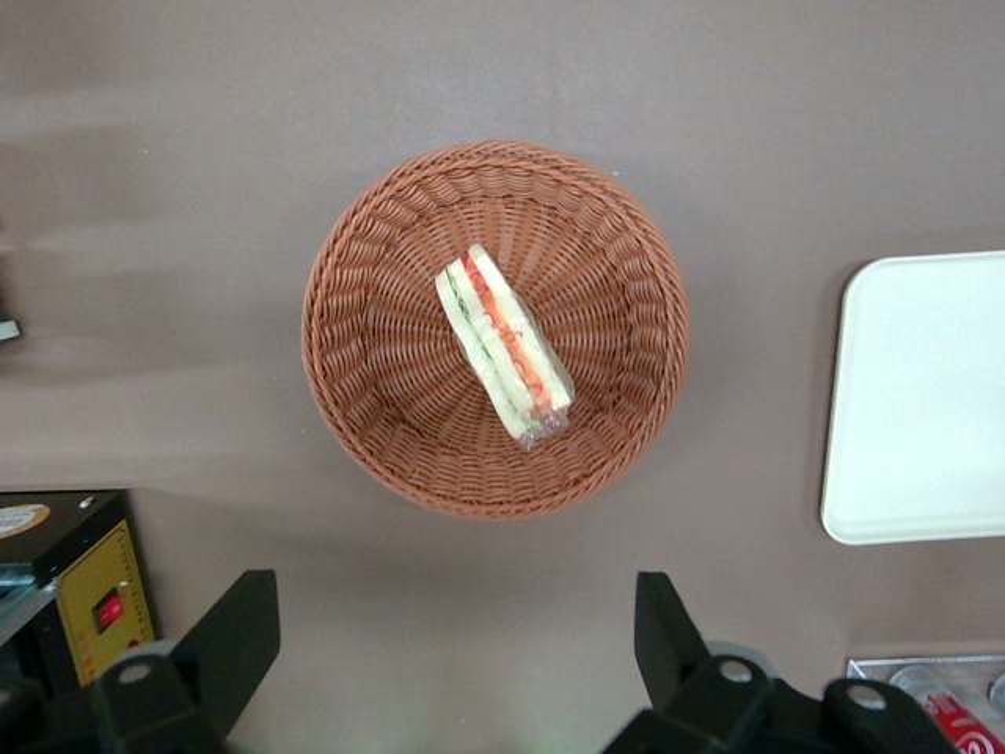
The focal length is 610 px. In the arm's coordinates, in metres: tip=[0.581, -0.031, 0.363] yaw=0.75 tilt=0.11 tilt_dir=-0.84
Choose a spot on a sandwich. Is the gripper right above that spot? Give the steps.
Sandwich: at (518, 368)
Spot straight below the gripper: (487, 356)
Error right in the image ≈ 0.021 m
Error up in the image ≈ -0.006 m
Image right, in the arm's axes = (cos(yaw), sin(yaw)) = (cos(0.75), sin(0.75)) = (0.732, 0.682)
Image up, in the arm's axes = (-sin(yaw), cos(yaw)) = (-0.682, 0.732)
Move = error right × image right + error up × image up = 0.021 × (0.732, 0.682) + (-0.006) × (-0.682, 0.732) = (0.019, 0.010) m
New position = tip + move = (0.581, -0.031) + (0.019, 0.010) = (0.600, -0.021) m
Length of the move = √(0.019² + 0.010²) = 0.021 m
Lined up (within 0.02 m)? 0.021 ≥ 0.02, so no
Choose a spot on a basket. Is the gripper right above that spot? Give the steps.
Basket: at (581, 252)
Spot straight below the gripper: (487, 356)
Error right in the image ≈ 0.073 m
Error up in the image ≈ 0.066 m
Image right, in the arm's axes = (cos(yaw), sin(yaw)) = (cos(0.75), sin(0.75)) = (0.732, 0.682)
Image up, in the arm's axes = (-sin(yaw), cos(yaw)) = (-0.682, 0.732)
Move = error right × image right + error up × image up = 0.073 × (0.732, 0.682) + 0.066 × (-0.682, 0.732) = (0.008, 0.098) m
New position = tip + move = (0.581, -0.031) + (0.008, 0.098) = (0.589, 0.067) m
Length of the move = √(0.008² + 0.098²) = 0.098 m
Lined up (within 0.02 m)? 0.098 ≥ 0.02, so no
